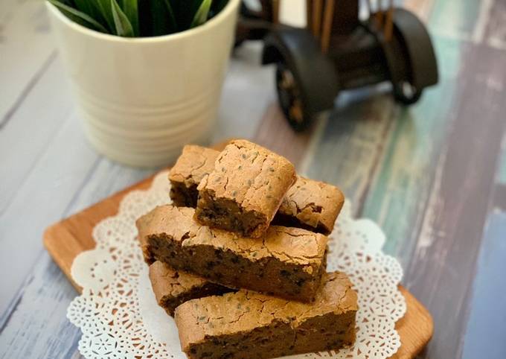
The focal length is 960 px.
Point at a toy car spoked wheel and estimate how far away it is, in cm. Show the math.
Position in the image: (291, 98)
Endpoints: (278, 63), (301, 129)
Size in pixels = √((301 − 278)² + (129 − 63)²) = 70 px
Real size ≈ 4.8 cm
Distance = focal length × real size / size in pixels = 960 × 4.8 / 70 = 65.8 cm
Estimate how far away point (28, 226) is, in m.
0.592
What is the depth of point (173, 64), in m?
0.566
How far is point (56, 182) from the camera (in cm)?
61.7
